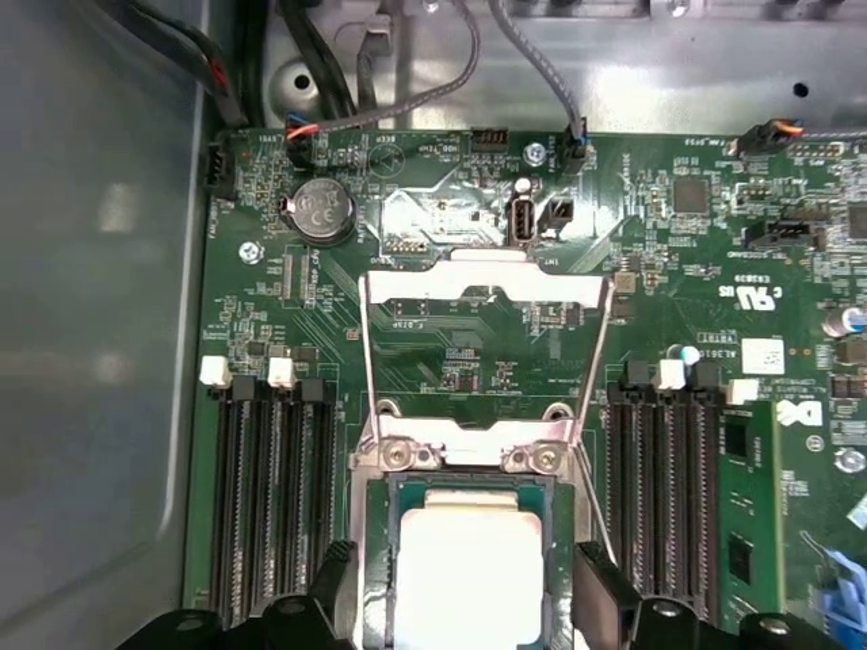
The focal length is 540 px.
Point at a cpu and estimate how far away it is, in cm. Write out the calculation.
Location: (468, 562)
Opposite edges: (397, 570), (542, 570)
Apparent span = 542 − 397 = 145 px
Real span ≈ 4.4 cm
Distance = focal length × real span / apparent span = 540 × 4.4 / 145 = 16.4 cm
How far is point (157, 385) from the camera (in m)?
0.159
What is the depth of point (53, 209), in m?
0.114
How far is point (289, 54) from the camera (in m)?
0.204
